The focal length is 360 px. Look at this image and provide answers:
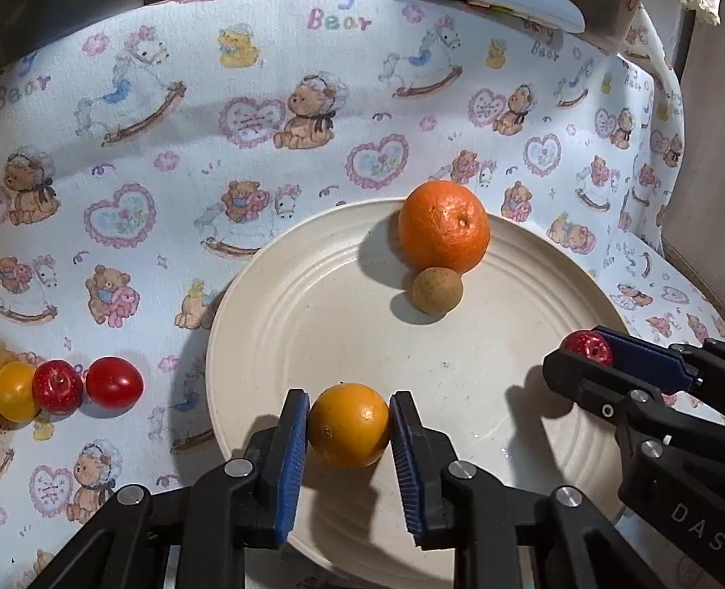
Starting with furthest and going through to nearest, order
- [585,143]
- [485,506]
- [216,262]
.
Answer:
[585,143] → [216,262] → [485,506]

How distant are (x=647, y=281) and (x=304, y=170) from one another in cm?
31.8

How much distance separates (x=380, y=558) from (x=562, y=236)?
0.26m

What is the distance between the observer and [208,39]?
0.334 feet

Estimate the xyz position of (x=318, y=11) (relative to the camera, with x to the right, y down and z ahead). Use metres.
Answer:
(-0.016, -0.114, 0.112)

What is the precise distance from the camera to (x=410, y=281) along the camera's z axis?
7.42 inches

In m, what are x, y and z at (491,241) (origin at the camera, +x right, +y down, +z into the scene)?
(0.076, -0.031, 0.200)

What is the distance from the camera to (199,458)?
121 mm

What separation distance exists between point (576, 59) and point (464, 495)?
25.7cm

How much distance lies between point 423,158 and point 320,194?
0.203 ft

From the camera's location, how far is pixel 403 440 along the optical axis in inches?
3.55

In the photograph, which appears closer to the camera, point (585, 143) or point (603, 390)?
point (603, 390)

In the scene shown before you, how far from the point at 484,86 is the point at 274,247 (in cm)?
14.4

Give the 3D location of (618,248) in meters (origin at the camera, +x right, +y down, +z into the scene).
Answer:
(0.256, -0.047, 0.293)

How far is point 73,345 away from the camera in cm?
14.4

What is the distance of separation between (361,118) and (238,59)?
66mm

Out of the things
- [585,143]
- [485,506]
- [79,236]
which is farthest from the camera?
[585,143]

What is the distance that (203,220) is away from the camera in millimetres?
158

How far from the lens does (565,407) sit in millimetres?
143

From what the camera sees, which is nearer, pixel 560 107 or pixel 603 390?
pixel 603 390

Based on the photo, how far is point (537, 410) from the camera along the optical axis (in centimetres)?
14.2

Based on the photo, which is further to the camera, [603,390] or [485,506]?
[603,390]

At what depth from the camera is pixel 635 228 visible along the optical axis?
31.3 cm
